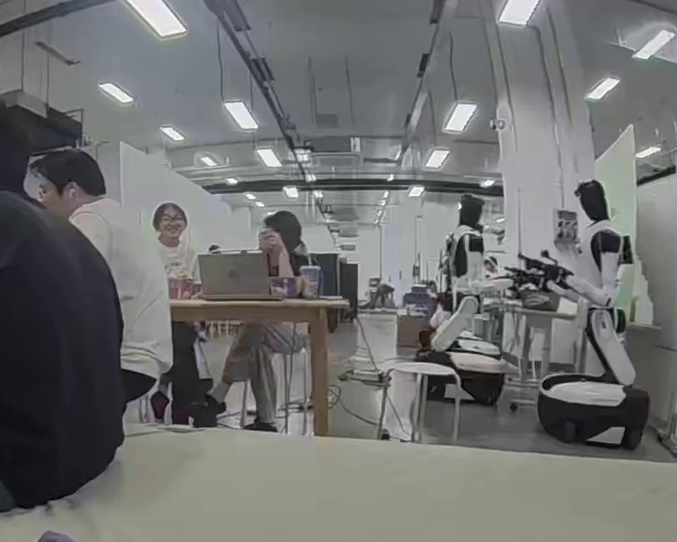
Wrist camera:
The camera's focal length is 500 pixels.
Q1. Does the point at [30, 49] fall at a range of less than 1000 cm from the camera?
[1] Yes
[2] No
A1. 1

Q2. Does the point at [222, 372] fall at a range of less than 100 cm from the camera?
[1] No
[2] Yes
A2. 1

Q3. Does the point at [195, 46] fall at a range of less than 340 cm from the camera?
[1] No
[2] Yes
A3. 1

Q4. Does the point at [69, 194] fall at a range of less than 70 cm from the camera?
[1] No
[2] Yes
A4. 1

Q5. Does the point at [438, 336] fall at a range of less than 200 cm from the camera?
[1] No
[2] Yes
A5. 1

